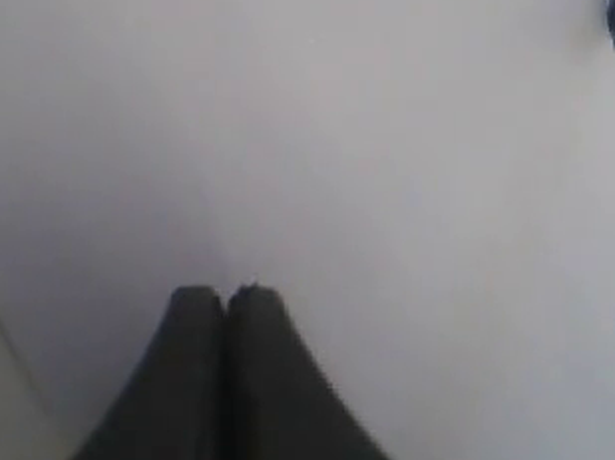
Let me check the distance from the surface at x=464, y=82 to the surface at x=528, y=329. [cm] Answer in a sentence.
The Euclidean distance from the surface at x=464, y=82 to the surface at x=528, y=329 measures 4.2 centimeters.
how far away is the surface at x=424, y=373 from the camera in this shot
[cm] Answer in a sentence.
The surface at x=424, y=373 lies at roughly 15.3 centimeters from the camera.
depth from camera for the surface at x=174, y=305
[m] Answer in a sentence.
Relative to the camera, the surface at x=174, y=305 sits at a depth of 0.111 meters.
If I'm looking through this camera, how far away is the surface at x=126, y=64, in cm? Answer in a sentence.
The distance from the camera to the surface at x=126, y=64 is 13.8 centimeters.
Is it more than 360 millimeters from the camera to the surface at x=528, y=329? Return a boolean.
False
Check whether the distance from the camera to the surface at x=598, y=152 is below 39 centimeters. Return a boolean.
True
